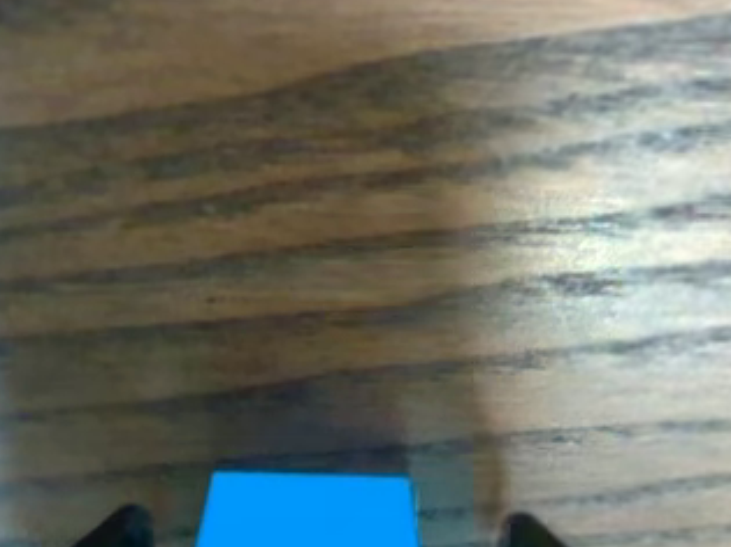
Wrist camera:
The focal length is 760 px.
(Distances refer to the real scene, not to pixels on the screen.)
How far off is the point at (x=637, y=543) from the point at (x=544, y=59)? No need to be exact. It's about 65 millimetres.
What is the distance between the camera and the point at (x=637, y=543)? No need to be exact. About 101 millimetres.
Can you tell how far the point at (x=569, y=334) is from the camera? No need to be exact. Somewhere near 89 millimetres.
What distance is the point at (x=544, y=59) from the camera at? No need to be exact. Roughly 78 millimetres.
